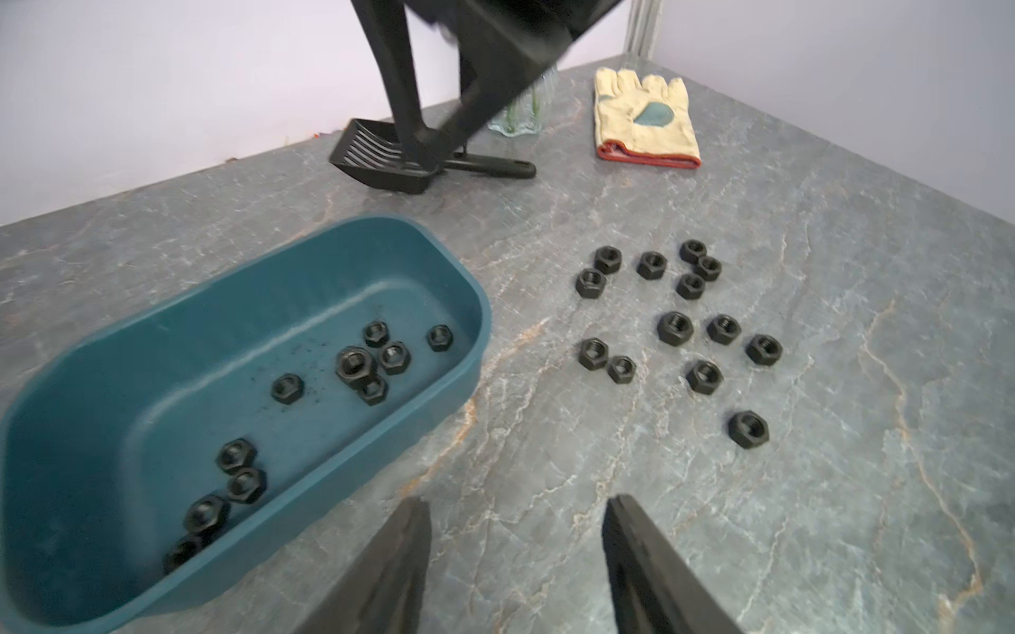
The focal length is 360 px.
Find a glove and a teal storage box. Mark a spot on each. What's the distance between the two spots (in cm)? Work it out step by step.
Glove: at (643, 122), depth ≈ 49.4 cm
Teal storage box: at (114, 430), depth ≈ 23.0 cm
Difference across the image ≈ 54.3 cm
Depth difference = 49.4 - 23.0 = 26.4 cm
Distance = √(difference across the image² + depth difference²) = √(54.3² + 26.4²) = 60.4 cm
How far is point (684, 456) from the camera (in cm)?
23.9
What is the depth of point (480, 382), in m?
0.270
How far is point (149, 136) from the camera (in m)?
0.408
